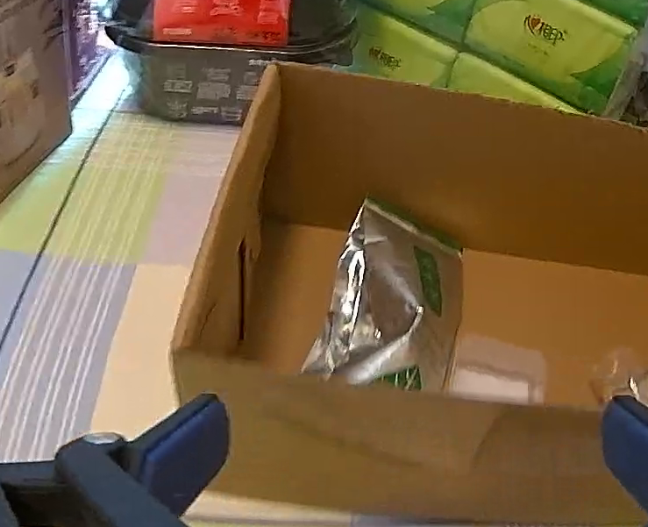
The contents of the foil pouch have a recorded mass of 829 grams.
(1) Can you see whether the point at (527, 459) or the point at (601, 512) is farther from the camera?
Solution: the point at (601, 512)
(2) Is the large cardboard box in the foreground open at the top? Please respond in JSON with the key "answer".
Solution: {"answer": "yes"}
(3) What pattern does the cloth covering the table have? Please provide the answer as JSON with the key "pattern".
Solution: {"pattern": "plaid"}
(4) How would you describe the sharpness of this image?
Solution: Slightly soft and blurry.
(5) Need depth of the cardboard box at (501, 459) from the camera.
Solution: 0.264 m
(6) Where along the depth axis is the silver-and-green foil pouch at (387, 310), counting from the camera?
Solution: 0.371 m
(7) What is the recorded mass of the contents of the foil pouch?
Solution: The recorded mass of the contents is 829 grams.
